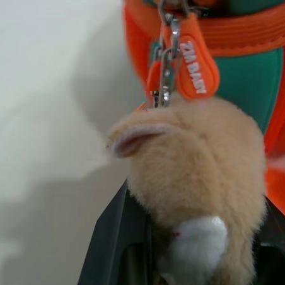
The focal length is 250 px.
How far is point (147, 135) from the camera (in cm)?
6.6
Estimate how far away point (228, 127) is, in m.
0.067
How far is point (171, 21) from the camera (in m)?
0.069
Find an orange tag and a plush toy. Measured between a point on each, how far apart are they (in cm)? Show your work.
Orange tag: at (195, 67), depth: about 7.2 cm
Plush toy: at (199, 195), depth: about 5.8 cm
Offset across the image: about 3.5 cm
Depth offset = 7.2 - 5.8 = 1.4 cm
Straight-line distance = sqrt(offset across the image^2 + depth offset^2) = sqrt(3.5^2 + 1.4^2) = 3.8 cm
